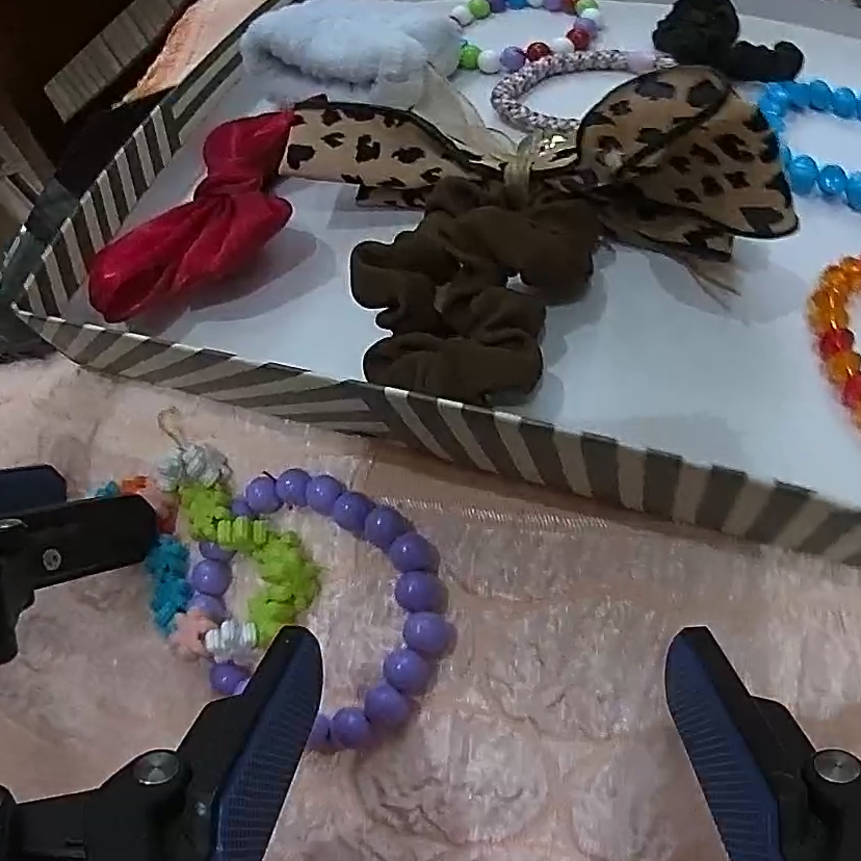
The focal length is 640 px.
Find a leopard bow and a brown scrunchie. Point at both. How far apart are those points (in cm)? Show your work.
Leopard bow: pixel (716, 166), depth ≈ 12.3 cm
Brown scrunchie: pixel (463, 340), depth ≈ 13.8 cm
Difference across the image ≈ 6.8 cm
Depth difference = 13.8 − 12.3 = 1.5 cm
Total distance = √(difference across the image² + depth difference²) = √(6.8² + 1.5²) = 7.0 cm
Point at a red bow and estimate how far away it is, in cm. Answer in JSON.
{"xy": [203, 241], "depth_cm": 16.9}
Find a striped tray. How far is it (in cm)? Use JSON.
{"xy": [479, 438], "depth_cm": 12.2}
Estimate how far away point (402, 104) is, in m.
0.193
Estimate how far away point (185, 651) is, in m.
0.145
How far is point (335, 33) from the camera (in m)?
0.188
